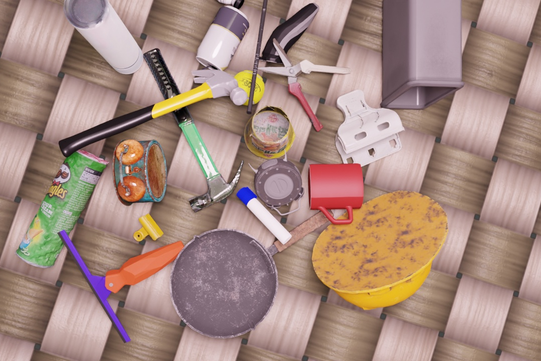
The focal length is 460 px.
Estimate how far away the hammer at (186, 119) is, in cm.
89.1
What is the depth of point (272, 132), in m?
0.810
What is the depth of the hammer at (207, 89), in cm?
81.1
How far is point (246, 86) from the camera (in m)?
0.850
